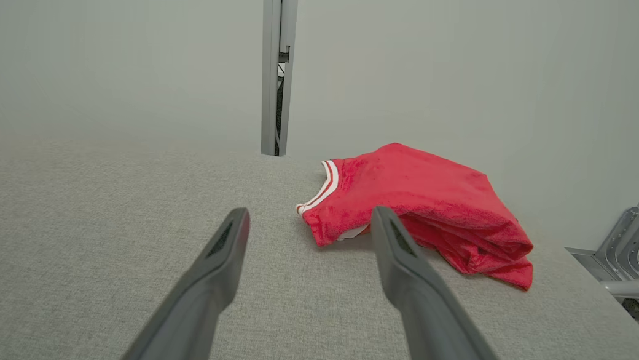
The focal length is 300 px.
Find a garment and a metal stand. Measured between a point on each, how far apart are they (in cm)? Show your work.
Garment: pixel (423, 202), depth ~ 26.2 cm
Metal stand: pixel (627, 248), depth ~ 81.6 cm
Difference in the image plane ~ 82.5 cm
Depth difference = 81.6 - 26.2 = 55.4 cm
Distance = sqrt(difference in the image plane**2 + depth difference**2) = sqrt(82.5**2 + 55.4**2) = 99.4 cm
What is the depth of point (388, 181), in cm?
29.9
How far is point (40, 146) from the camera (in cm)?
42.3
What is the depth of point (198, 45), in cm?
67.6
